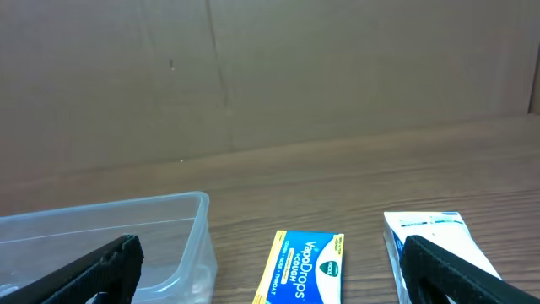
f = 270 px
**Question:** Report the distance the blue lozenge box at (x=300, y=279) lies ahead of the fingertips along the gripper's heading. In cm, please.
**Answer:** Projected onto the approach axis, the distance from the fingertips to the blue lozenge box at (x=300, y=279) comes to 11.7 cm.

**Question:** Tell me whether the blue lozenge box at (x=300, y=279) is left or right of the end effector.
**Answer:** From the hand's current position, the blue lozenge box at (x=300, y=279) is to the right.

